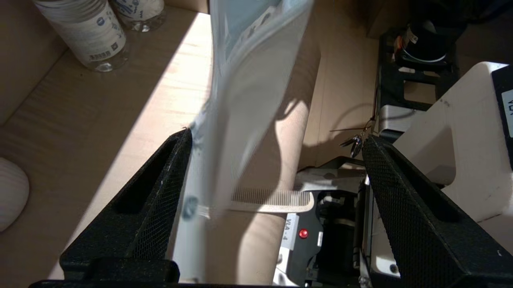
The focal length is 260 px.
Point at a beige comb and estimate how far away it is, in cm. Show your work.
Location: (251, 199)
Edge pixels: (271, 212), (272, 189)
Apparent size = sqrt((272 - 271)**2 + (212 - 189)**2) = 23 px
True size ~ 2.6 cm
Distance = focal length * true size / apparent size = 260 * 2.6 / 23 = 29.4 cm
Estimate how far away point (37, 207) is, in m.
0.270
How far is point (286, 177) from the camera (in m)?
0.304
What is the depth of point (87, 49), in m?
0.312
